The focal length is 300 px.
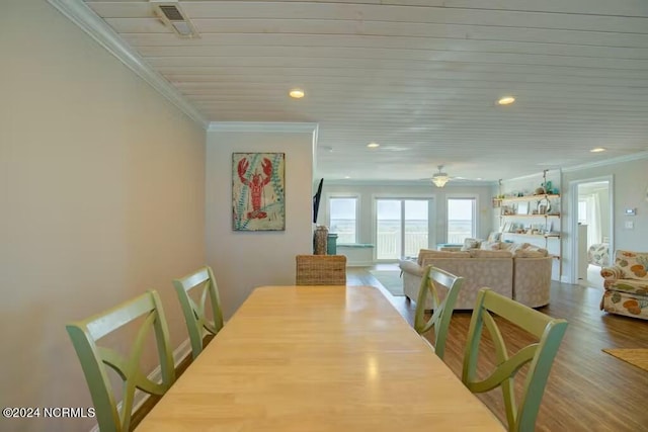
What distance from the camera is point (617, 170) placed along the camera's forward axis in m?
5.14

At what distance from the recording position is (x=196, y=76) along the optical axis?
2221mm

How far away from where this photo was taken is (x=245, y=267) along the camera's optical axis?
3.34 m

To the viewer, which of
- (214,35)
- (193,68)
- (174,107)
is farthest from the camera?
(174,107)

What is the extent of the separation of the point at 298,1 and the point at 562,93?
2.33 metres

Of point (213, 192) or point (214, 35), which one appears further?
point (213, 192)

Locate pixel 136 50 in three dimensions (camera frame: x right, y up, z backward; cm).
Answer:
(-116, 103, -187)

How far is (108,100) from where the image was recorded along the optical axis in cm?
177

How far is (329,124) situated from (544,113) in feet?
7.03

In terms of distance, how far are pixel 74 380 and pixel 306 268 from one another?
1437mm

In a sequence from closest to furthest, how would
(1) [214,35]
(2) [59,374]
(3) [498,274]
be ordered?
(2) [59,374] → (1) [214,35] → (3) [498,274]

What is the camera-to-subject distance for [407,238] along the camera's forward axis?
8.68 metres

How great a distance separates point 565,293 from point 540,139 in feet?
9.61

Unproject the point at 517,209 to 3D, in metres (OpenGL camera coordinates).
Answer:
(4.78, 0.15, -7.45)

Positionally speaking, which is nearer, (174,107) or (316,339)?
(316,339)

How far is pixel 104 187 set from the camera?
174 cm

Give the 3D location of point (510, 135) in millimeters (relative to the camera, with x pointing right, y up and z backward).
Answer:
(2308, 1001, -3730)

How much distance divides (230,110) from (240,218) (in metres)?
1.11

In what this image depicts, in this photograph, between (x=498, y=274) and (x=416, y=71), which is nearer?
(x=416, y=71)

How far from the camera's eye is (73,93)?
1.51 m

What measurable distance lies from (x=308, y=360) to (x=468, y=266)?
3.81 metres

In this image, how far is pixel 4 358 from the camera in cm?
117

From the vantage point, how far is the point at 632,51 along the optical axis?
6.07ft
